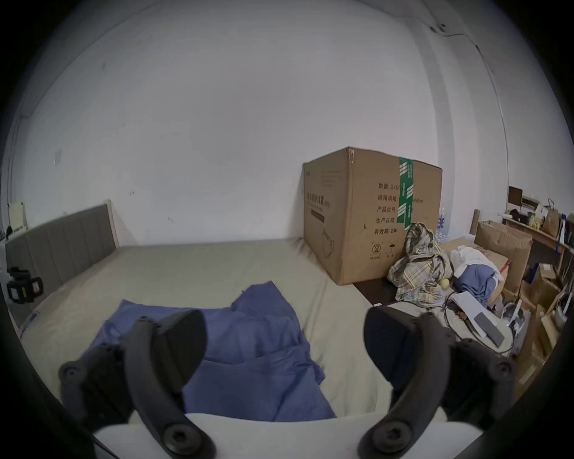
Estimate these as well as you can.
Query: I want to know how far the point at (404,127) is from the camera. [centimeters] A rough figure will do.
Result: The camera is 105 cm from the point at (404,127).
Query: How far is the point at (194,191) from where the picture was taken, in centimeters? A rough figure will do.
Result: Maybe 100 cm.
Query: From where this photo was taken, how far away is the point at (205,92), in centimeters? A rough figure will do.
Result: The point at (205,92) sits about 81 cm away.
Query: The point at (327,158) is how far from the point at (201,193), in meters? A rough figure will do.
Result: It's about 0.79 m.
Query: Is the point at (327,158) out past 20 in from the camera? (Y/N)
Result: Y
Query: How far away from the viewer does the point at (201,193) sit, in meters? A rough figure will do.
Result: The point at (201,193) sits about 1.01 m away.
